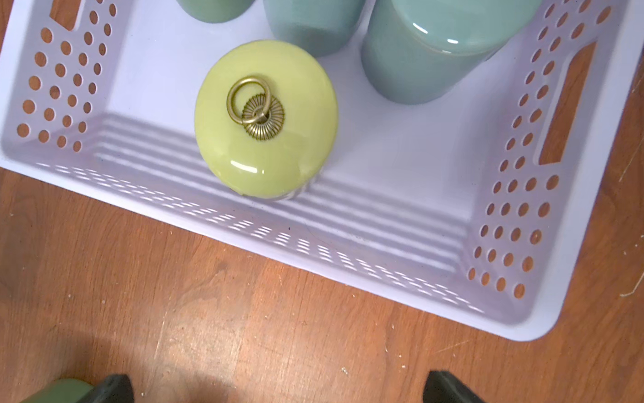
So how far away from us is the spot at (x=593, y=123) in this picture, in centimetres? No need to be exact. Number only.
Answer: 18
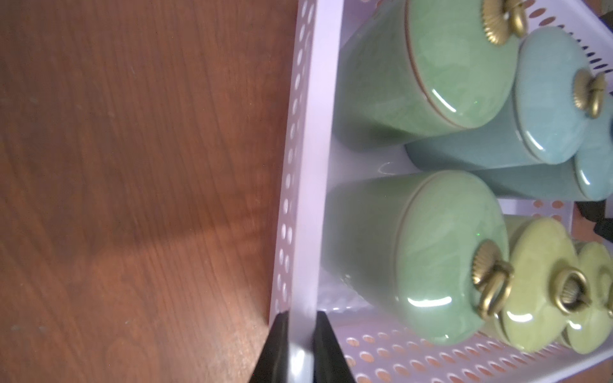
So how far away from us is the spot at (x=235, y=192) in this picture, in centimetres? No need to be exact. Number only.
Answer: 14
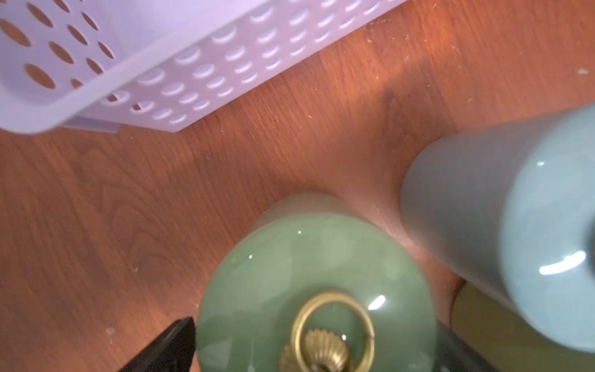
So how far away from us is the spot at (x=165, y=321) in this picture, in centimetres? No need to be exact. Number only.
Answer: 17
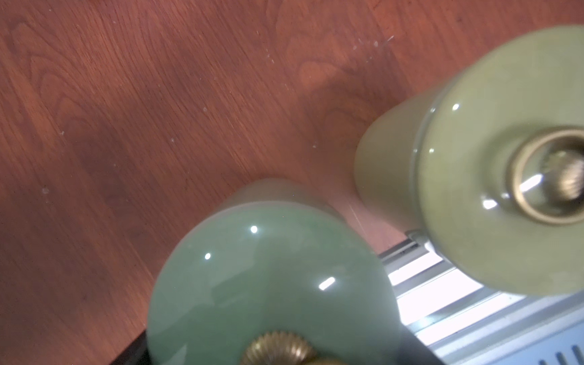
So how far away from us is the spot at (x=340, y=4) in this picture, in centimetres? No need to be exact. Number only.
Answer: 15
